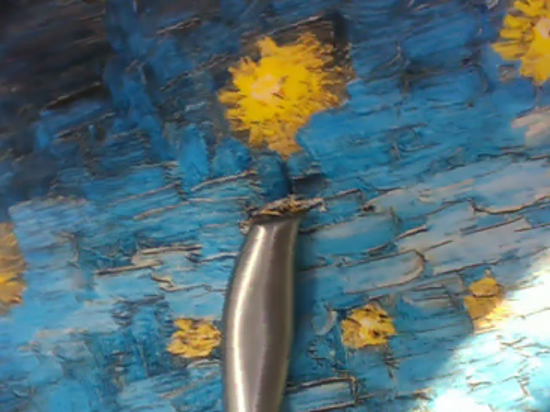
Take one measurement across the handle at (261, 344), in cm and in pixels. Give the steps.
Actual size ≈ 3.0 cm
Edge pixels: (223, 343), (291, 345)
Apparent size = √((291 - 223)² + (345 - 343)²) = 68 px
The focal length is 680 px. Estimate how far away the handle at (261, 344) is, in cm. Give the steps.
Depth = focal length × actual size / apparent size = 680 × 3.0 / 68 = 30.0 cm
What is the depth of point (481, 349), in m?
0.311
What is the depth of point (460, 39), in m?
0.302
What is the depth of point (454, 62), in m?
0.303
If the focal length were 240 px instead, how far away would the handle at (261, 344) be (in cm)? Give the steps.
Depth = focal length × actual size / apparent size = 240 × 3.0 / 68 = 10.6 cm
